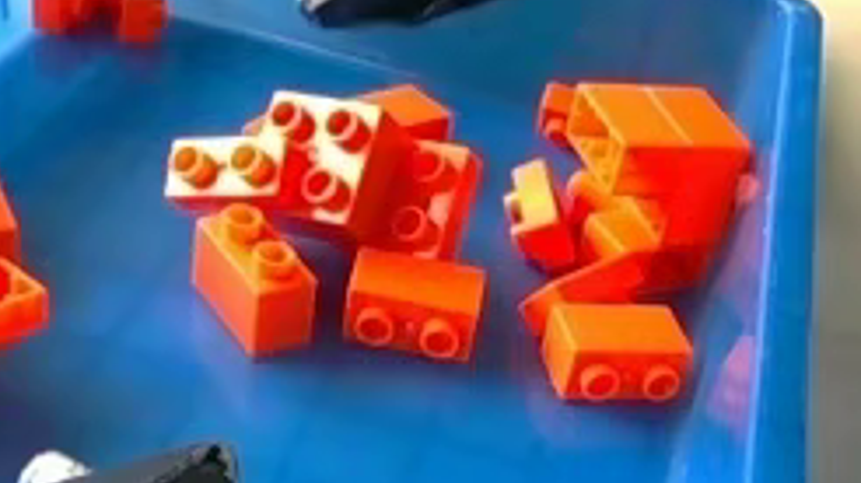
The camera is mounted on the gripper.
In the real world, how long is the orange brick at (250, 278)? Tell me briefly.
Lengthwise, the orange brick at (250, 278) comes in at around 3.7 centimeters.
Estimate how far from the lens the orange brick at (250, 278) is. Tell me briefly.
The depth of the orange brick at (250, 278) is 30.4 centimeters.
